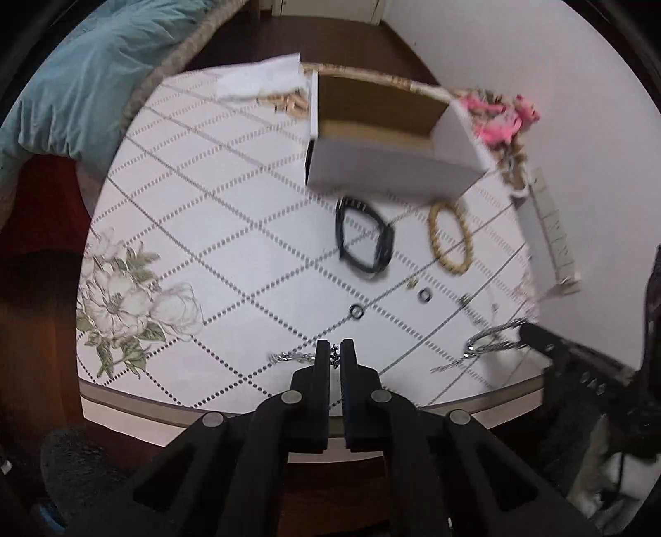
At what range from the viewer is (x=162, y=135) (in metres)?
0.232

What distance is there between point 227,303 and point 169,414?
0.119 meters

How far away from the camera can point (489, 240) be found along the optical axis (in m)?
0.276

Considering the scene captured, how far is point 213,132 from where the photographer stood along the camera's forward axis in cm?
24.5

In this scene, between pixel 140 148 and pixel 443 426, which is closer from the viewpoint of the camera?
pixel 443 426

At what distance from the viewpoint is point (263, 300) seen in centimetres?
21.0

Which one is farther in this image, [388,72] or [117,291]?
[388,72]

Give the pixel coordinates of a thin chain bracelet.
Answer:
(289,356)

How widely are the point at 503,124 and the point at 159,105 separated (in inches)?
38.01

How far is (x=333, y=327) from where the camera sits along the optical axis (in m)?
0.215

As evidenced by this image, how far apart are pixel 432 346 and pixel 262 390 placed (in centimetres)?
16.0

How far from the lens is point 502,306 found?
0.838ft

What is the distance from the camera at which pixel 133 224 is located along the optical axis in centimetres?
20.1

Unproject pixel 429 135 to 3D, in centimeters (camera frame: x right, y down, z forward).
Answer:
(13.8, -20.6, 30.0)

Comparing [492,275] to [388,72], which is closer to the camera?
[492,275]

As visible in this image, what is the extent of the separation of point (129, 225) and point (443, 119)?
39.6cm

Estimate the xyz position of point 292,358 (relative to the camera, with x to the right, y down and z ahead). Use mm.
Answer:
(-33, 65, 202)

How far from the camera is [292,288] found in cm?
21.7
